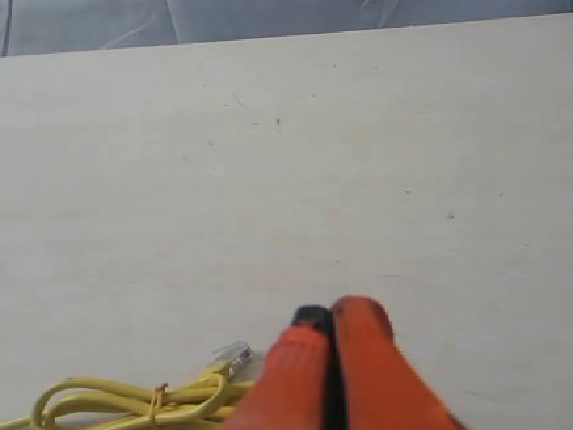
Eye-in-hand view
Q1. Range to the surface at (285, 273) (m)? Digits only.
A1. 0.385

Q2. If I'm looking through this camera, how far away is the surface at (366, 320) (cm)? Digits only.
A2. 10.8

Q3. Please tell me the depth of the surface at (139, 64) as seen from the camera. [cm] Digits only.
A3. 65.4

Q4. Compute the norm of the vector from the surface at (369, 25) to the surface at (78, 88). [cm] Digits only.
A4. 34.9

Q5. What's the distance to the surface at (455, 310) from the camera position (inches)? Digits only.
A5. 13.6

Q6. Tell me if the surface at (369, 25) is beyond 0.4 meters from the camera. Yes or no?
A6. Yes

